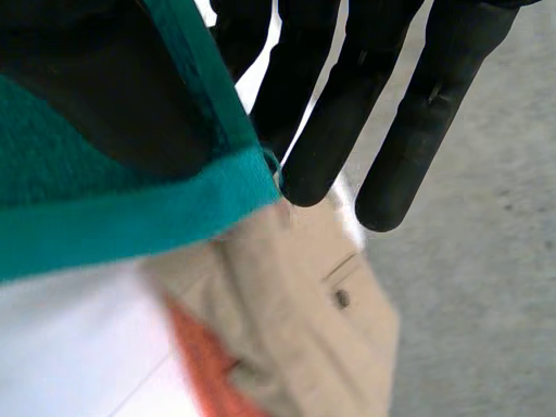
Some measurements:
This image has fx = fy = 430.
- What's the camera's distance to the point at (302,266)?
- Approximately 27.0 cm
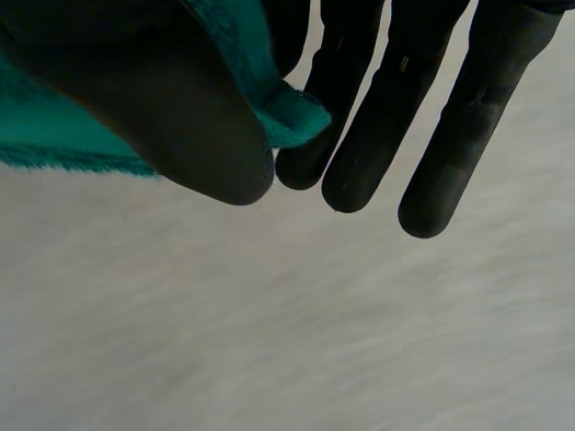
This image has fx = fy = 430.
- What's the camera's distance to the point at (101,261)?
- Approximately 53.7 cm
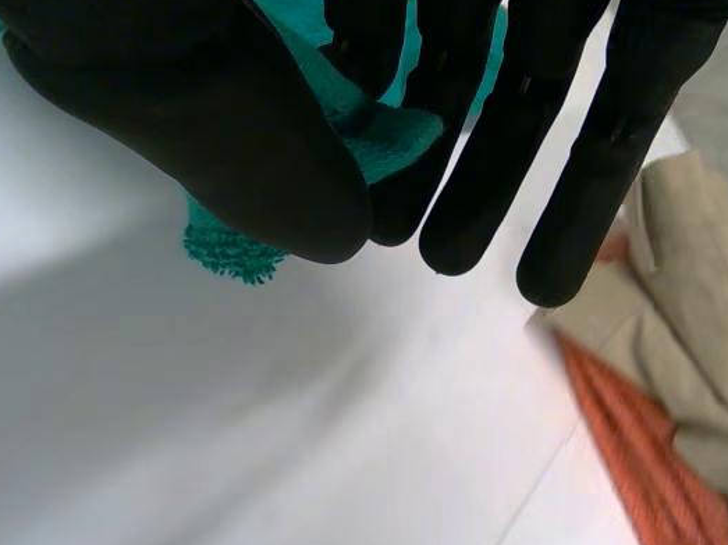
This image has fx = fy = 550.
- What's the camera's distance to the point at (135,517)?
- Approximately 17.9 cm
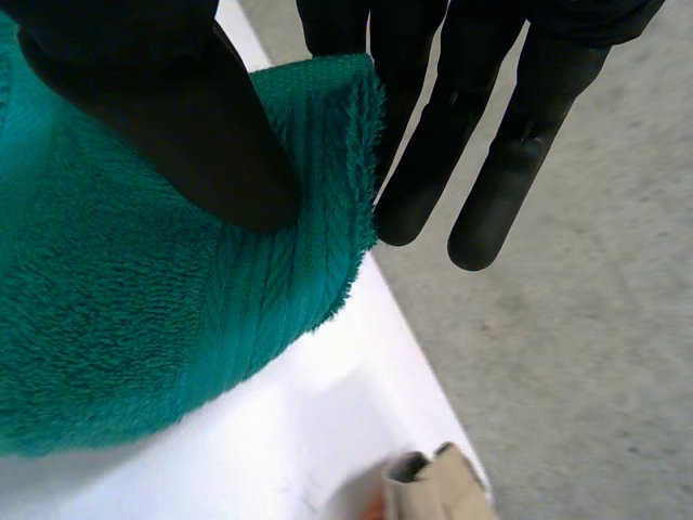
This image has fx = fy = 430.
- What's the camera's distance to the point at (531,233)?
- Approximately 60.4 cm
